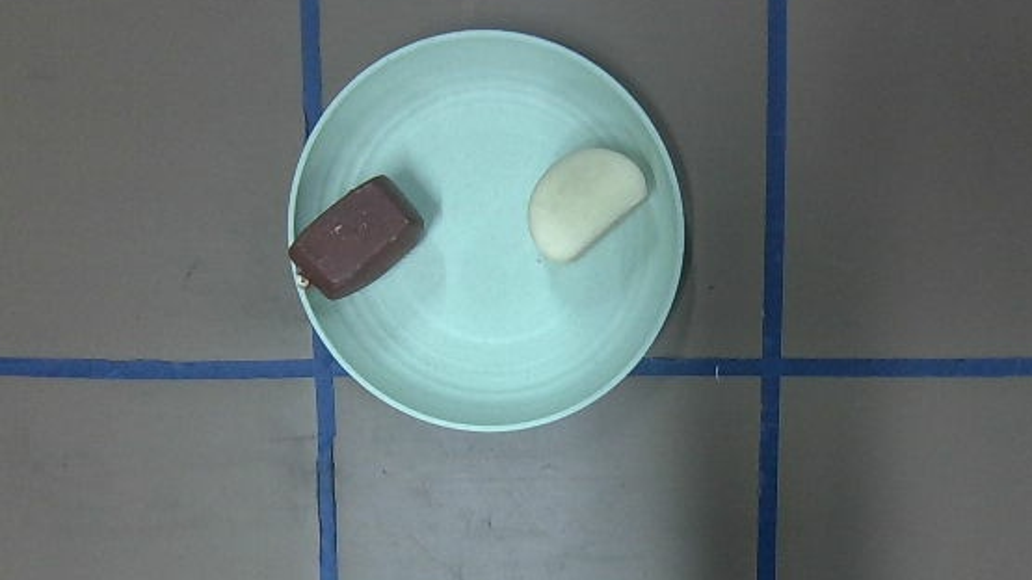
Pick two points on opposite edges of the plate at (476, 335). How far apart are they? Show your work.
Actual span ≈ 19.8 cm
Edges: (486, 30), (486, 430)
Apparent span = 430 - 30 = 400 px
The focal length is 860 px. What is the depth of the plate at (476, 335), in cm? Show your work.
Distance = focal length * actual span / apparent span = 860 * 19.8 / 400 = 42.6 cm
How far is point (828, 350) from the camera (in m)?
0.458
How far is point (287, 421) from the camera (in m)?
0.470
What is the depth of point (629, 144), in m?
0.437
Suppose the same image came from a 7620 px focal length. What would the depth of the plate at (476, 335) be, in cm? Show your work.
Distance = focal length * actual span / apparent span = 7620 * 19.8 / 400 = 377.2 cm
